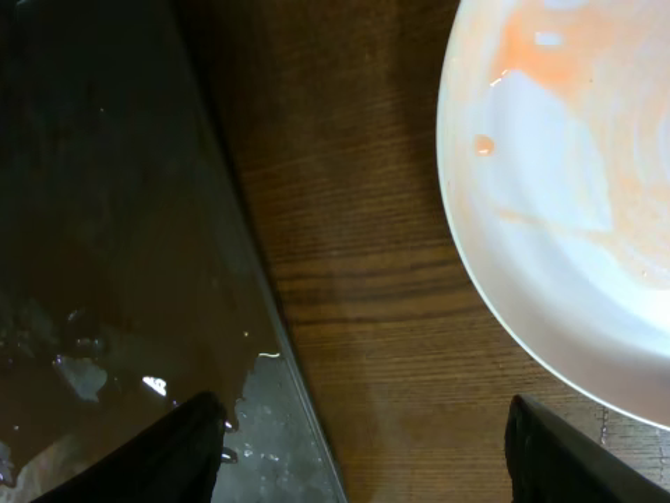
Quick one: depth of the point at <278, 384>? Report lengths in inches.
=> Close to 8.1in.
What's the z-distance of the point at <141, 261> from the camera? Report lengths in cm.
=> I'd say 20.9cm.
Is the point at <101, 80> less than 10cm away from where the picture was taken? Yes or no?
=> no
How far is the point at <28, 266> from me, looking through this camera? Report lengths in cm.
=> About 23.3cm from the camera.
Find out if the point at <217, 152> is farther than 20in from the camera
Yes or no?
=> no
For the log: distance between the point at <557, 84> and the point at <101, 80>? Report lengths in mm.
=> About 172mm apart.
